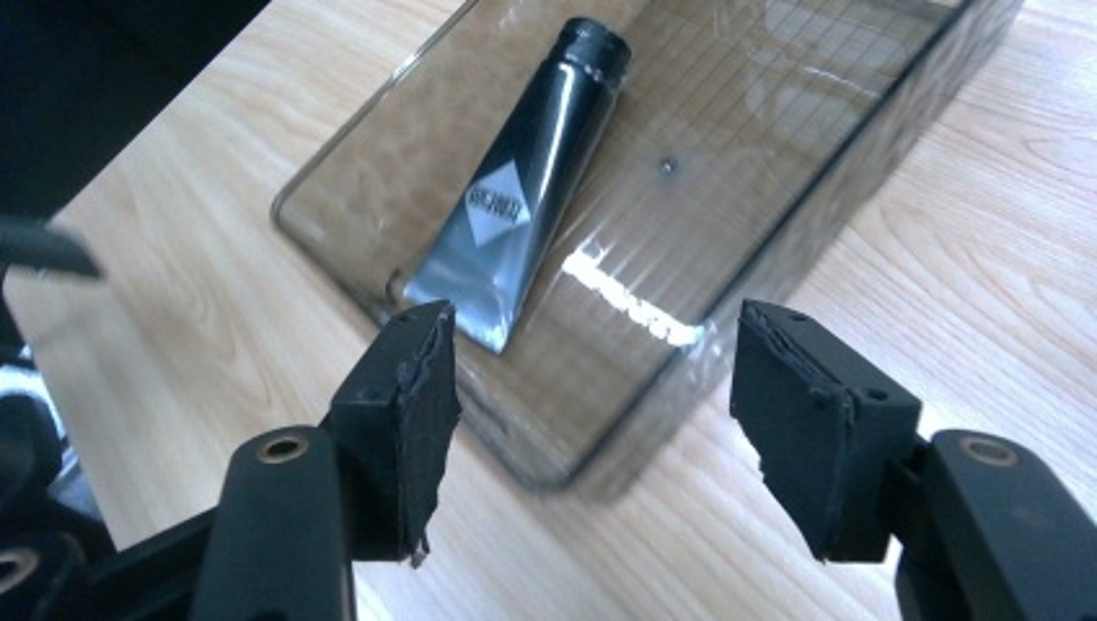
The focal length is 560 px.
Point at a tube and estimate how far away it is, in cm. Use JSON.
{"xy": [531, 182], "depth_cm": 23.9}
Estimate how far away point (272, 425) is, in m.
0.27
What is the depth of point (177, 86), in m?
1.07
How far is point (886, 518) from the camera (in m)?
0.07
